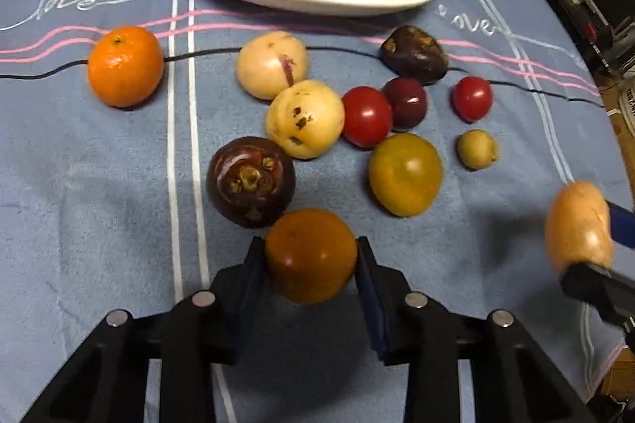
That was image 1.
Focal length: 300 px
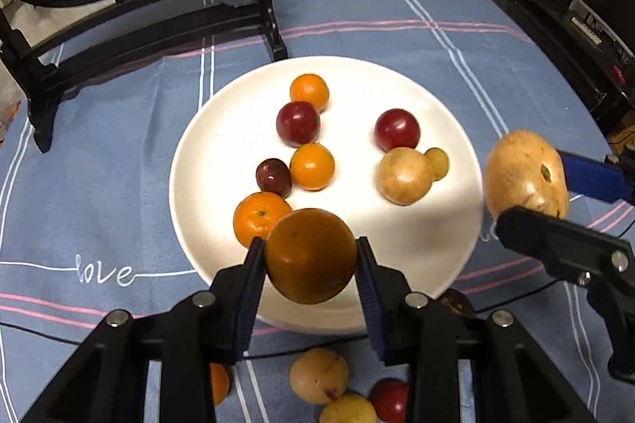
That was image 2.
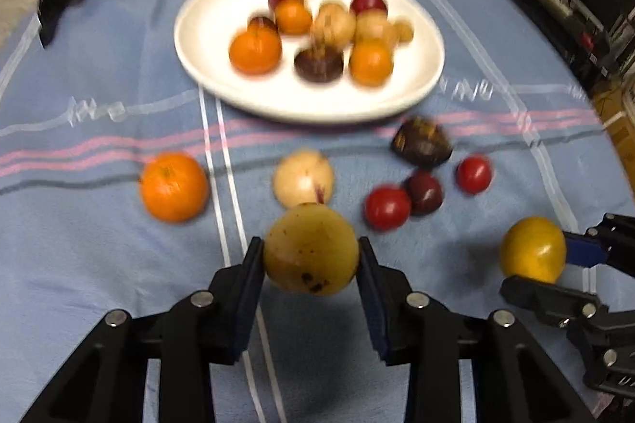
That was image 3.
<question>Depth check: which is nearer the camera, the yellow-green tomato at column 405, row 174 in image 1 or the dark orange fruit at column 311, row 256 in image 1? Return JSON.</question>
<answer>{"result": "dark orange fruit"}</answer>
